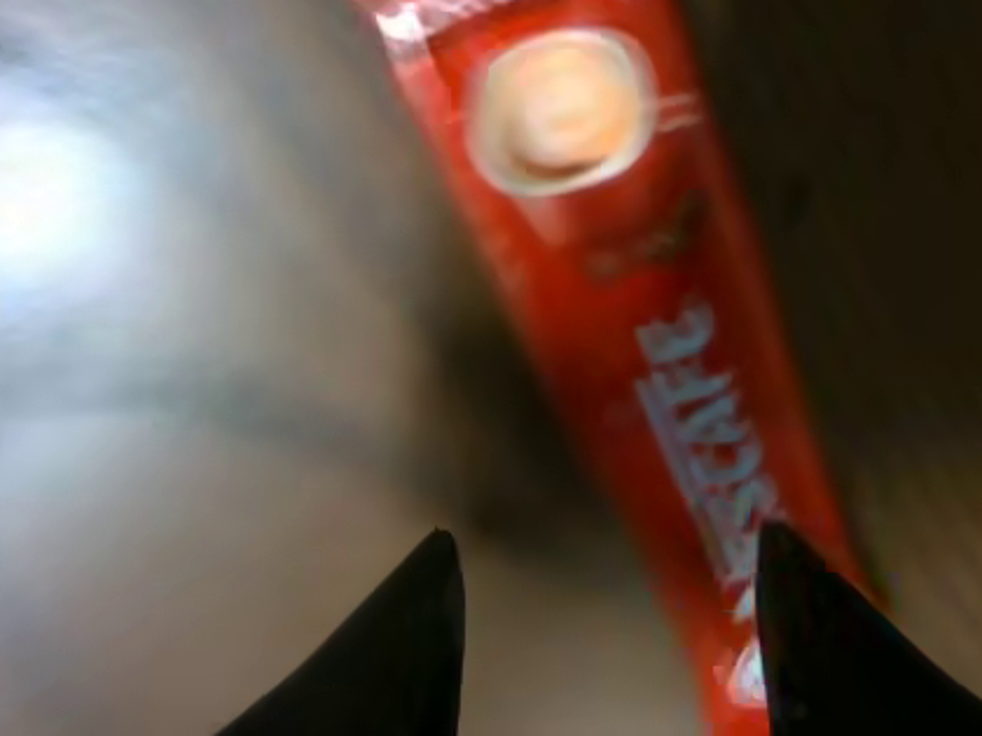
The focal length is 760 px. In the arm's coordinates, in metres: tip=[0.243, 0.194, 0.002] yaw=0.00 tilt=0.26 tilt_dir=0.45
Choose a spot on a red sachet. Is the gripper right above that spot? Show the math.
Red sachet: at (602, 251)
Spot straight below the gripper: (568, 525)
Offset right in the image ≈ 0.002 m
Offset up in the image ≈ 0.042 m
Image right, in the arm's axes = (cos(yaw), sin(yaw)) = (cos(0.00), sin(0.00)) = (1.000, 0.000)
Image up, in the arm's axes = (-sin(yaw), cos(yaw)) = (0.000, 1.000)
Move = offset right × image right + offset up × image up = 0.002 × (1.000, 0.000) + 0.042 × (0.000, 1.000) = (0.002, 0.042) m
Goal = tip + move = (0.243, 0.194) + (0.002, 0.042) = (0.245, 0.236) m
Distance to move = √(0.002² + 0.042²) = 0.042 m
Lined up (within 0.02 m)? 0.042 ≥ 0.02, so no
